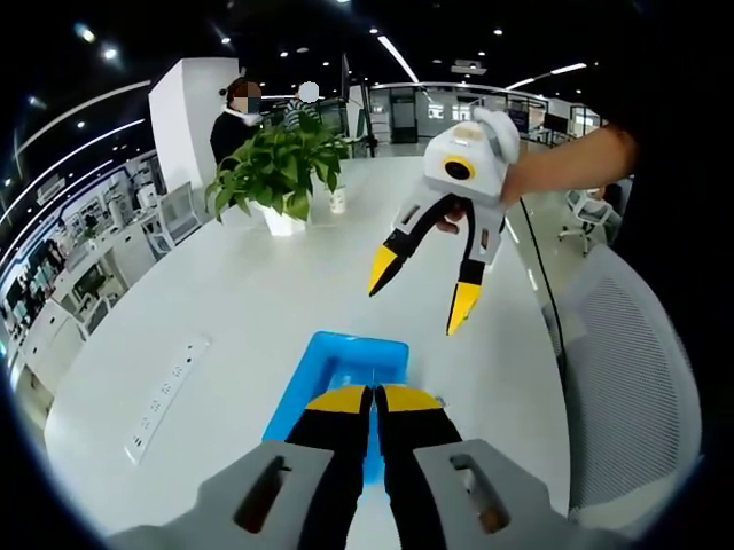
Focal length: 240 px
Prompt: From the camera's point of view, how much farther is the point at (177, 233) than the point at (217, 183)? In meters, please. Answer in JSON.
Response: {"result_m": 1.229}

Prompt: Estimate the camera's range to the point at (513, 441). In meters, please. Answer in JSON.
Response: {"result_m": 0.194}

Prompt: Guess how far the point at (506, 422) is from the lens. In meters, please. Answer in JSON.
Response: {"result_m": 0.217}

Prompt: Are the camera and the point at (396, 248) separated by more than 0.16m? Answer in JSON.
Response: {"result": true}

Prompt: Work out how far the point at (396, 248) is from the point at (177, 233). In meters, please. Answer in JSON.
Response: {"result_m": 2.433}

